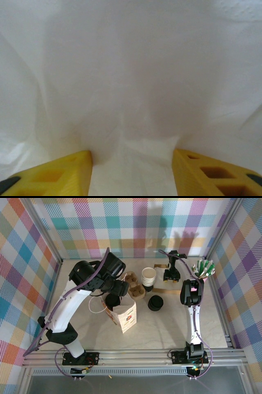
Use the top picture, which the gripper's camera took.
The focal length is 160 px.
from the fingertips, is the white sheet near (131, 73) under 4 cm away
no

